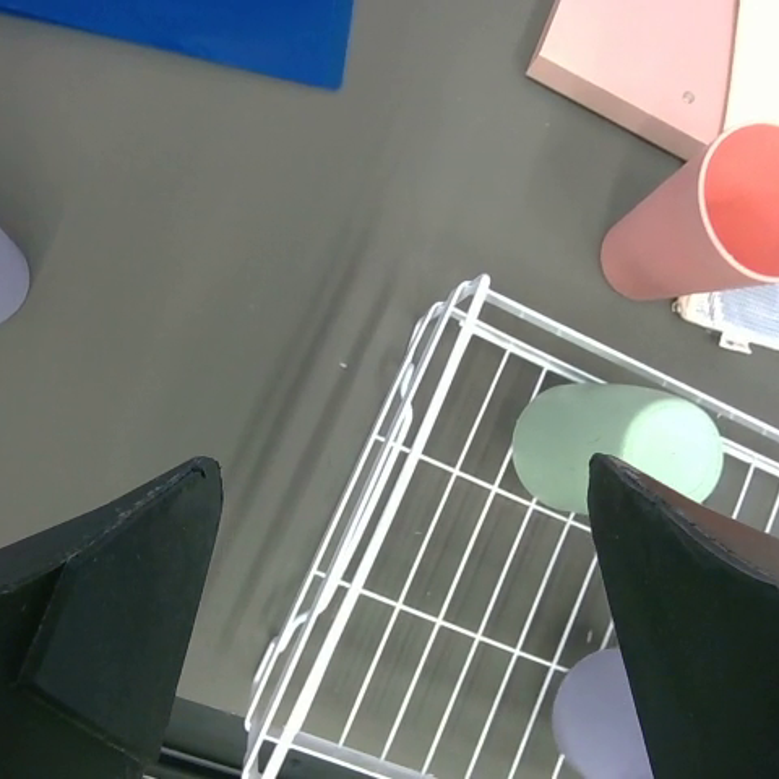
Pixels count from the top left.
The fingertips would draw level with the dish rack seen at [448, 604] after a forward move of 7.9 centimetres.
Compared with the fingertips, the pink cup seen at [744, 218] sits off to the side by 20.8 centimetres right.
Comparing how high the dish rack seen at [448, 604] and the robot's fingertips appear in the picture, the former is lower.
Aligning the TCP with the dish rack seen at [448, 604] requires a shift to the right.
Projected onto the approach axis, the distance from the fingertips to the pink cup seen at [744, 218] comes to 24.8 centimetres.
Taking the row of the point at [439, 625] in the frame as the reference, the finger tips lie above it.
